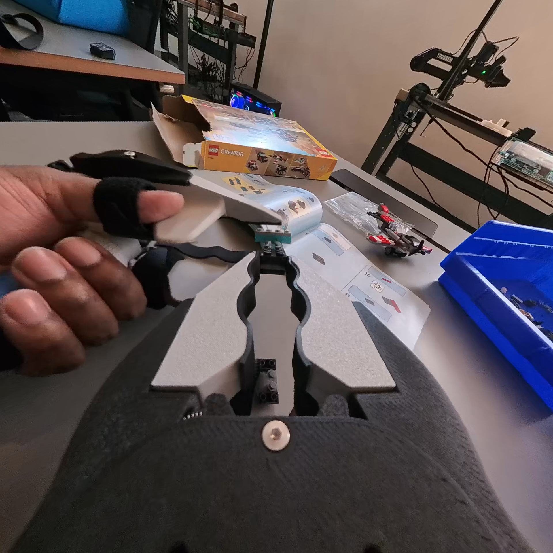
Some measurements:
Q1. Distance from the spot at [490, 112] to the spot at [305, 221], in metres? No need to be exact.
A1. 2.47m

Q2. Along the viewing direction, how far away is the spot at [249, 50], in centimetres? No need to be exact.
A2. 246cm

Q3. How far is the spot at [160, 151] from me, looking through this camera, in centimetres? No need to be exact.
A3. 37cm

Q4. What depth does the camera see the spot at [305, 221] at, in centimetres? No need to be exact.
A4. 32cm

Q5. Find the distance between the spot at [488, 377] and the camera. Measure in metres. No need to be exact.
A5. 0.25m

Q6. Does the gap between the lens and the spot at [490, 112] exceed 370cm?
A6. No

